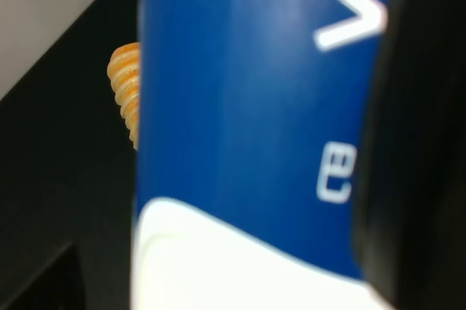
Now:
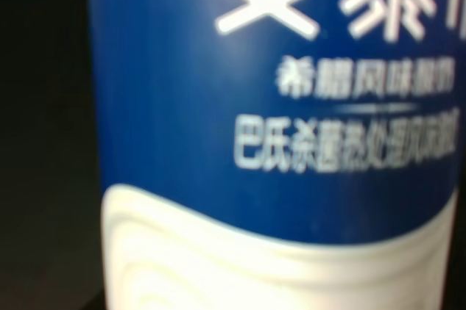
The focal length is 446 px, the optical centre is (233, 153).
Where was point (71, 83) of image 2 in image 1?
[102, 164]
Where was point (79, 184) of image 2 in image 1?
[118, 240]
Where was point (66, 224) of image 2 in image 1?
[112, 274]
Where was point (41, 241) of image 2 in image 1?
[95, 291]
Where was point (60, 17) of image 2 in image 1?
[87, 118]
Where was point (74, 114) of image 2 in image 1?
[107, 187]
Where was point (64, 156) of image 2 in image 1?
[104, 221]
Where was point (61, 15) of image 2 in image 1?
[87, 116]
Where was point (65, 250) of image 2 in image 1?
[114, 295]
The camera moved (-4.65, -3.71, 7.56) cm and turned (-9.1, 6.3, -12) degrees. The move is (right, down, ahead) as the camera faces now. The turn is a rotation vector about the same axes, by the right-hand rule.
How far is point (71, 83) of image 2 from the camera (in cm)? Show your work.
Match in image 1: (102, 164)
Lens distortion: small
With the camera's turn undone = (102, 164) rotated by (9.1, -6.3, 12) degrees = (53, 58)
Disparity in y = 58 - 83 = -25 px
Pixels from centre = 58 - 153 = -95 px
Depth = (focal length * move down - pixels from centre * move ahead) / disparity = (446 * (-3.71) - (-95) * 7.56) / (-25) = (-1654.66 - (-718.2)) / (-25) = -936.46 / (-25) = 37.5 cm
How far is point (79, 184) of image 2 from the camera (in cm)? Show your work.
Match in image 1: (118, 240)
Lens distortion: small
With the camera's turn undone = (118, 240) rotated by (9.1, -6.3, 12) degrees = (58, 139)
Disparity in y = 139 - 184 = -45 px
Pixels from centre = 139 - 153 = -14 px
Depth = (focal length * move down - pixels from centre * move ahead) / disparity = (446 * (-3.71) - (-14) * 7.56) / (-45) = (-1654.66 - (-105.84)) / (-45) = -1548.82 / (-45) = 34.4 cm
